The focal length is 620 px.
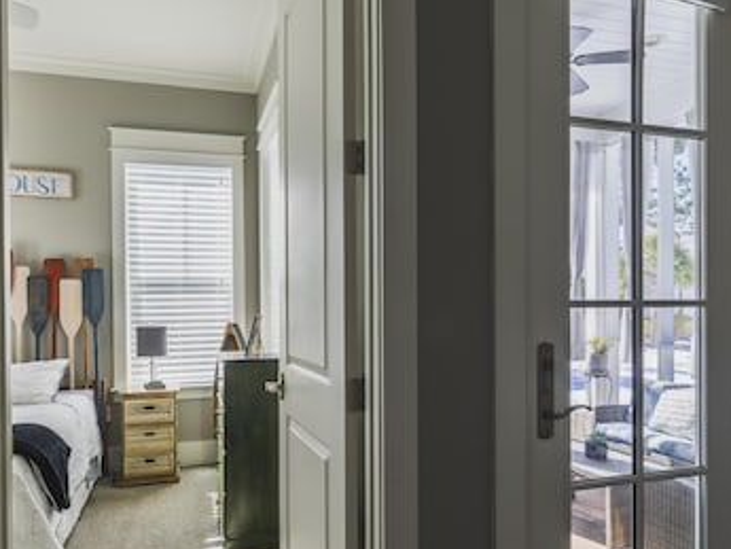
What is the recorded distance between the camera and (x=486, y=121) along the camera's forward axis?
5.19ft

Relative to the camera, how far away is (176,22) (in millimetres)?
4027

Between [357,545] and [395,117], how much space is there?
1.09m

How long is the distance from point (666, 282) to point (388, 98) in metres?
0.96

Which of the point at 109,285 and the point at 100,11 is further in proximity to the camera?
the point at 109,285

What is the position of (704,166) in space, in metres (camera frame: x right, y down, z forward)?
(0.98, -0.31, 1.82)

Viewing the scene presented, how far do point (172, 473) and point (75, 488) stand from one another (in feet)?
3.53

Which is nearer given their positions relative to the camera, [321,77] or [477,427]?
[477,427]

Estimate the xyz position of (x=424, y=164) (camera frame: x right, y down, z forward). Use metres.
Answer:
(0.14, -0.26, 1.53)

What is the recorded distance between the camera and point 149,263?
15.7 feet

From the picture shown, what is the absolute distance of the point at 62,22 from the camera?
404 cm

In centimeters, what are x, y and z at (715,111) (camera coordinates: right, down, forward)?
(102, -47, 184)

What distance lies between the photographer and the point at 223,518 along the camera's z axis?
308 cm

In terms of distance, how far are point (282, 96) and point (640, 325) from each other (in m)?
1.49

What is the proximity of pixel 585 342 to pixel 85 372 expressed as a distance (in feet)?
13.1

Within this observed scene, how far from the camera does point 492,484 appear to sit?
5.01 ft

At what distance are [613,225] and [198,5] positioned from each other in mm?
3041

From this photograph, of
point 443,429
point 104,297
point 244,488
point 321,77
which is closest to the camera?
point 443,429

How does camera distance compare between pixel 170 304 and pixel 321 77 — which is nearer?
pixel 321 77

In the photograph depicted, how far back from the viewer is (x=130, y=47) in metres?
4.42

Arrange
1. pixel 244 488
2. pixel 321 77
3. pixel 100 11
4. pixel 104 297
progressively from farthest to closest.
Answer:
pixel 104 297
pixel 100 11
pixel 244 488
pixel 321 77

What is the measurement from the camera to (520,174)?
1.58 meters

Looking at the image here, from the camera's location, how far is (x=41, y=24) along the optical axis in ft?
13.3
